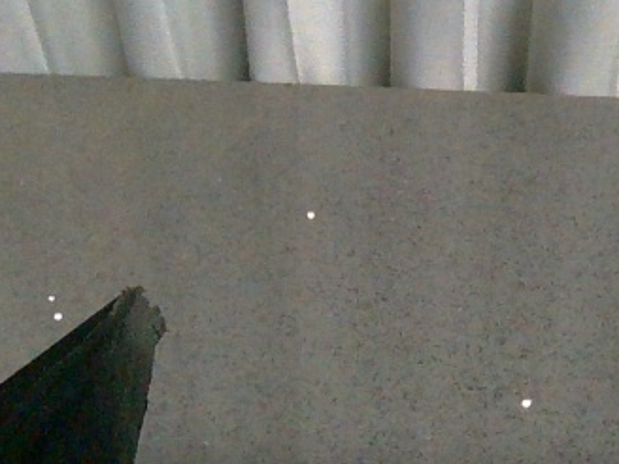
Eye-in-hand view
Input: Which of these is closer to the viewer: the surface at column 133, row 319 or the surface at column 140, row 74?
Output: The surface at column 133, row 319
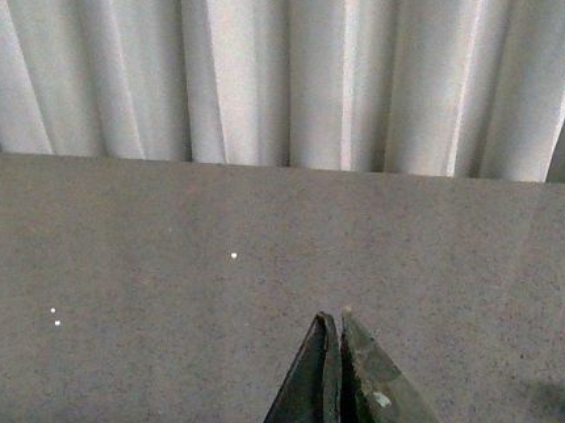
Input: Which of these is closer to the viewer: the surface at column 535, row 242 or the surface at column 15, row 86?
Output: The surface at column 535, row 242
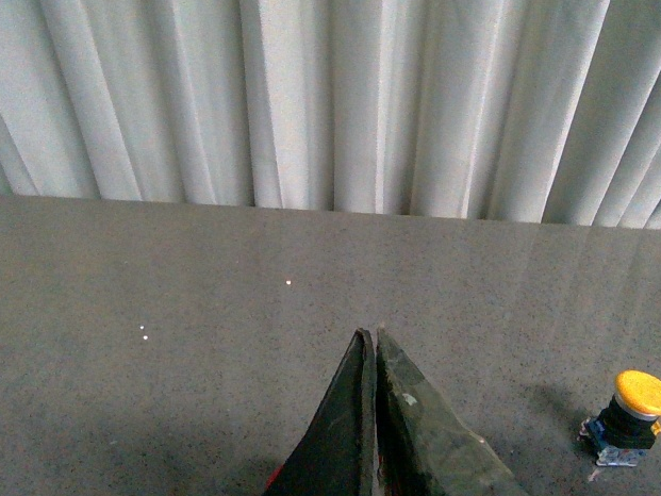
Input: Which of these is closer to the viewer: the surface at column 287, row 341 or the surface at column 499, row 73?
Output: The surface at column 287, row 341
